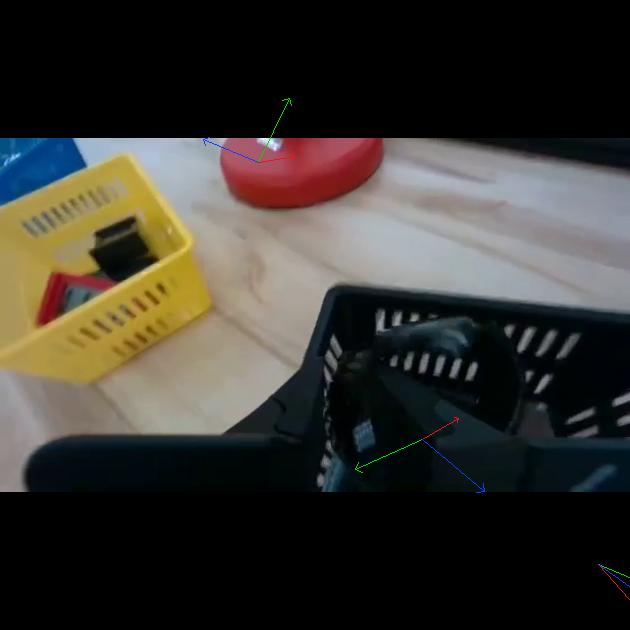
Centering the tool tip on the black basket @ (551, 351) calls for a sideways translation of 7.8 centimeters right.
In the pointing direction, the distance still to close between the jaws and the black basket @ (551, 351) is 1.1 centimeters.
